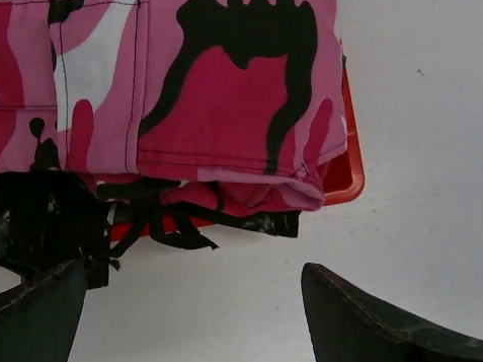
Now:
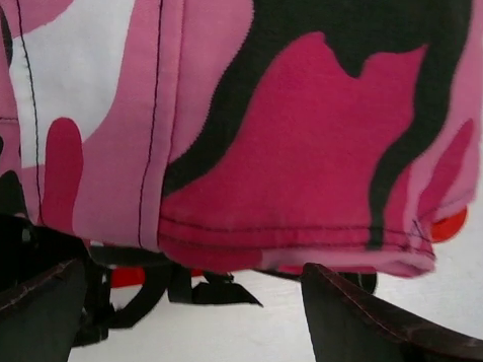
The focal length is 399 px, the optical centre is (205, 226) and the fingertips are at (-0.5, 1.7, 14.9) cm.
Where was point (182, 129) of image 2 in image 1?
[148, 100]
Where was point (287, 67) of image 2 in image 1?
[203, 64]
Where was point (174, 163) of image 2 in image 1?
[144, 118]
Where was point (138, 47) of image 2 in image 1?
[124, 57]
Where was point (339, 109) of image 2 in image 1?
[237, 90]
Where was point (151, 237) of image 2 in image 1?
[133, 163]
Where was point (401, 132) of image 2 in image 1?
[281, 104]
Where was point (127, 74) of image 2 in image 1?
[118, 72]
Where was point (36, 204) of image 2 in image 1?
[65, 154]
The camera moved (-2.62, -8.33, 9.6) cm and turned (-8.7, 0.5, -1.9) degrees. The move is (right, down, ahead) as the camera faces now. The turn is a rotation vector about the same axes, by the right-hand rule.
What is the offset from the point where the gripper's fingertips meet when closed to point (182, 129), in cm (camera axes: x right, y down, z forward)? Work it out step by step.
Same point in image 1: (148, 100)
Lens distortion: small
With the camera's turn undone = (148, 100) rotated by (8.7, -0.5, 1.9) degrees = (146, 27)
Disparity in y = 27 − 129 = -102 px
Pixels from centre = 27 − 226 = -199 px
Depth = (focal length × move down − pixels from centre × move ahead) ÷ disparity = (399 × (-8.33) − (-199) × 9.6) ÷ (-102) = (-3323.67 − (-1910.4)) ÷ (-102) = -1413.27 ÷ (-102) = 13.9 cm
Right of the camera = (x − centre x) × depth ÷ focal length = (182 − 205) × 13.9 ÷ 399 = -0.8 cm
Down from the camera = (y − centre y) × depth ÷ focal length = (129 − 226) × 13.9 ÷ 399 = -3.4 cm
From the fingertips = (right, down, depth) − fingertips = (-0.8, -3.4, 13.9) − (-0.5, 1.7, 14.9) = (-0.3, -5.1, -1.0) cm
Between the fingers? no
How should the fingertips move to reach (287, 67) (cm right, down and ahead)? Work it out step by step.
Same point in image 1: (203, 64)
Lens distortion: small
With the camera's turn undone = (203, 64) rotated by (8.7, -0.5, 1.9) degrees = (206, -12)
Disparity in x = 206 − 287 = -81 px
Pixels from centre = 206 − 205 = 1 px
Depth = (focal length × move right − pixels from centre × move ahead) ÷ disparity = (399 × (-2.62) − 1 × 9.6) ÷ (-81) = (-1045.38 − 9.6) ÷ (-81) = -1054.98 ÷ (-81) = 13.0 cm
Right of the camera = (x − centre x) × depth ÷ focal length = (287 − 205) × 13.0 ÷ 399 = 2.7 cm
Down from the camera = (y − centre y) × depth ÷ focal length = (67 − 226) × 13.0 ÷ 399 = -5.2 cm
From the fingertips = (right, down, depth) − fingertips = (2.7, -5.2, 13.0) − (-0.5, 1.7, 14.9) = (3.2, -6.9, -1.9) cm
Between the fingers? no
